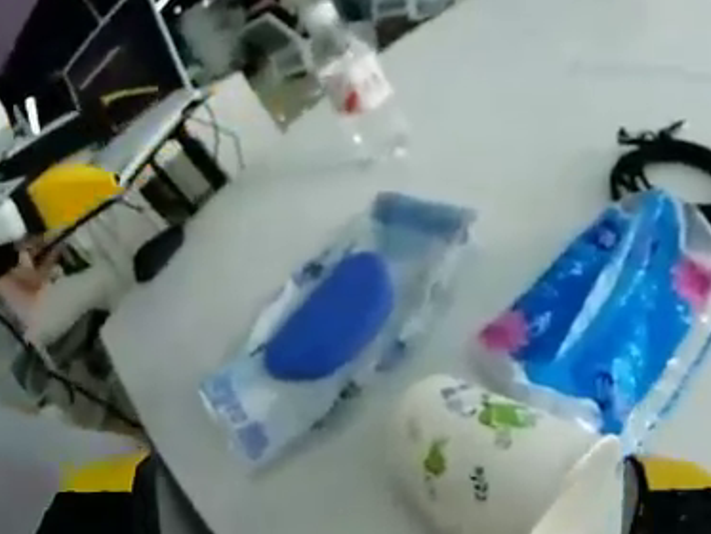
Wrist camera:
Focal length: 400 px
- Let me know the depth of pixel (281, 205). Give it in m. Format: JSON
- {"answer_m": 0.449}
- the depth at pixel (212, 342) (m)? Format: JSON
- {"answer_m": 0.333}
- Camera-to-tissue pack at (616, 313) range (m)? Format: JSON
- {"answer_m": 0.155}
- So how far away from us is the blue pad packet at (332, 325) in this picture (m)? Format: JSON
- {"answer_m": 0.261}
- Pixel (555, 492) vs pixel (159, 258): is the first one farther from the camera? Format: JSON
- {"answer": false}
